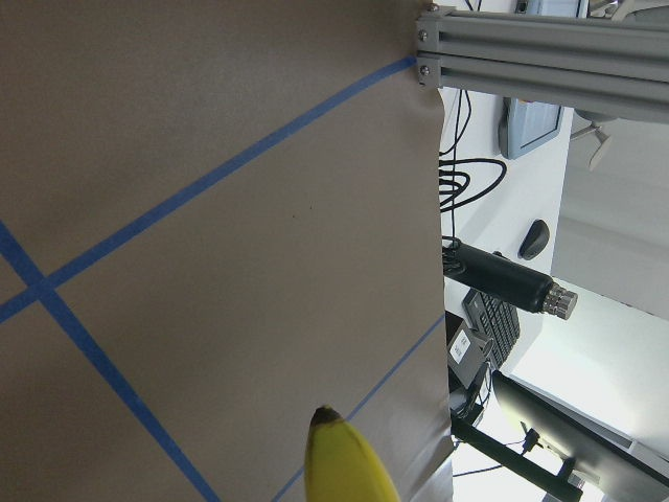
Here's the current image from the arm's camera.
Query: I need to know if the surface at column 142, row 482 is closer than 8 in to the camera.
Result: no
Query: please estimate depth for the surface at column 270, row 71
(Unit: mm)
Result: roughly 348 mm
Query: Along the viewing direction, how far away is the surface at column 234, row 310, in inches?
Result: roughly 16.0 in
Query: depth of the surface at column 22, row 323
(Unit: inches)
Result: roughly 11.2 in
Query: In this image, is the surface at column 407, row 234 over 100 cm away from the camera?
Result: no
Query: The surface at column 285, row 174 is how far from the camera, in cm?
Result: roughly 39.4 cm
